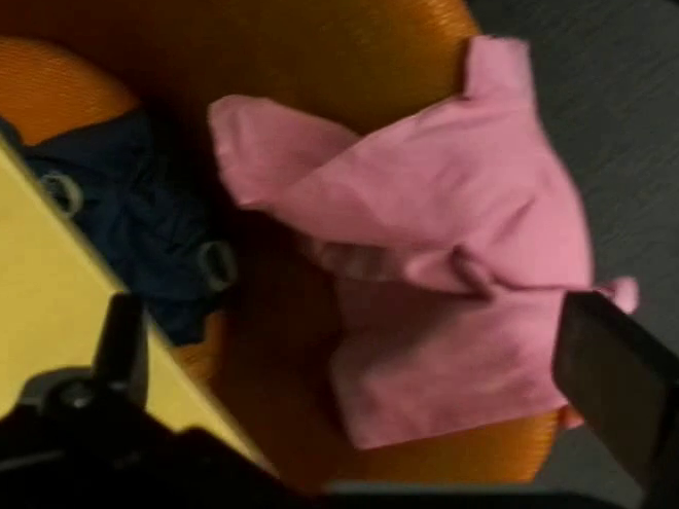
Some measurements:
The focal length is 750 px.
Depth to pixel column 422, row 402, please. Report lengths in inches.
18.8 inches
Where in the image do you see the pink garment, and how far from the camera (in inches)?
column 458, row 220, 17.1 inches
Which is nearer in depth, pixel column 381, row 76 or pixel column 241, row 275?
pixel column 381, row 76
